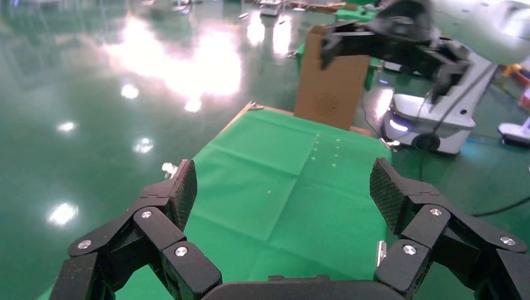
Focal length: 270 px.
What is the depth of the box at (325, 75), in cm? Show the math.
True span ≈ 39.3 cm
Edge pixels: (301, 70), (363, 84)
Span in the image = sqrt((363 - 301)^2 + (84 - 70)^2) = 64 px
Depth = focal length * true span / span in the image = 270 * 39.3 / 64 = 165.8 cm
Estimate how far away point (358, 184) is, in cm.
84.7
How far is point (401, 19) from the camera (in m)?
0.32
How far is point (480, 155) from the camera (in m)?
2.30
